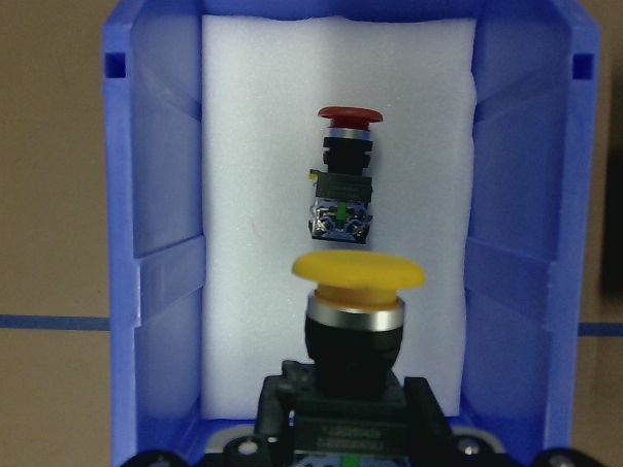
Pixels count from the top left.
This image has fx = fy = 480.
<question>how far is the spot at pixel column 422, row 214 from the spot at pixel column 23, row 154 in real life
Answer in inches. A rough figure will do. Number only.</question>
<answer>11</answer>
<question>how far is the spot at pixel column 77, row 23 from the spot at pixel column 292, row 245 in real life
Answer in inches. A rough figure will do. Number only.</question>
<answer>9</answer>
<question>how far is the spot at pixel column 554, row 159 from the spot at pixel column 427, row 168 in real life
Answer in inches. A rough figure will do. Number only.</question>
<answer>4</answer>
<question>From the camera's viewpoint, is the spot at pixel column 23, row 154 closer in than the spot at pixel column 554, row 159?</question>
<answer>no</answer>
<question>i need the depth for the spot at pixel column 517, row 352
Answer in inches. A rough figure will do. Number only.</question>
<answer>10</answer>
<question>What's the distance from my viewpoint to the spot at pixel column 292, row 245? Answer in inches. A rough figure will do. Number only.</question>
<answer>12</answer>
